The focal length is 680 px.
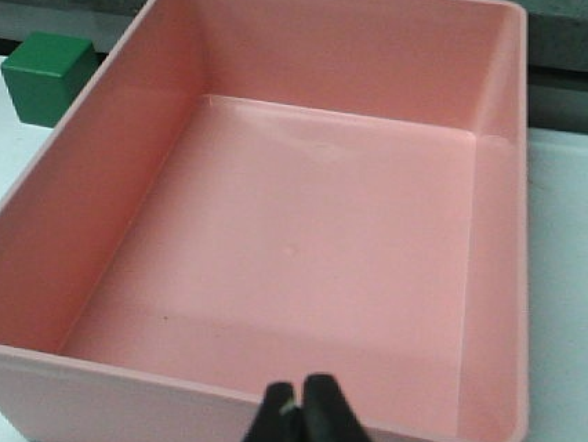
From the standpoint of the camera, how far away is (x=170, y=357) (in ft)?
1.222

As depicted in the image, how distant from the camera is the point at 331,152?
1.629 feet

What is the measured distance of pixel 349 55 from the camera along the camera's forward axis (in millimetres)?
493

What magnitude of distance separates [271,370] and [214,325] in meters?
0.045

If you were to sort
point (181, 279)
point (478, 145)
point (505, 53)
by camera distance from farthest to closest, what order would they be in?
point (478, 145) → point (505, 53) → point (181, 279)

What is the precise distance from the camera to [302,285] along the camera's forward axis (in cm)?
40.9

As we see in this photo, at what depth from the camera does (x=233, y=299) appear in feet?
1.315

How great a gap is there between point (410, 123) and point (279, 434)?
451mm

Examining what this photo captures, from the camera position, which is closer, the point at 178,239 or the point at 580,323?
the point at 580,323

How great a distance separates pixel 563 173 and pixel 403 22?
15.7cm

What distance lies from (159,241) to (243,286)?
0.066m

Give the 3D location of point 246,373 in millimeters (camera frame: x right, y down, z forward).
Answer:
(-26, 83, 366)

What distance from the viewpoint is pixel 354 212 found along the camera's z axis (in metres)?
0.455

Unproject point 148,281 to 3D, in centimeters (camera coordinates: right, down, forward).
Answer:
(-8.8, 3.6, 40.9)

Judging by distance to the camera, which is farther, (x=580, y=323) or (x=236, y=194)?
(x=236, y=194)

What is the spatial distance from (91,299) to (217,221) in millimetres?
94

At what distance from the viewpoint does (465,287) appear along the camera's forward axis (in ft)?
1.342

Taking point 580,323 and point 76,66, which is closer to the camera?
point 580,323

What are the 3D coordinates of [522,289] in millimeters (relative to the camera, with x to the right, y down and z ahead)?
(96, 29, 286)

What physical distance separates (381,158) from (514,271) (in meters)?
0.207

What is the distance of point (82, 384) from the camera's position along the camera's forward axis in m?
0.268

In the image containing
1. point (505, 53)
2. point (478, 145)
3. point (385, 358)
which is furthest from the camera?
point (478, 145)

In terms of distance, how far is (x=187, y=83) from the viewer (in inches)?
19.94
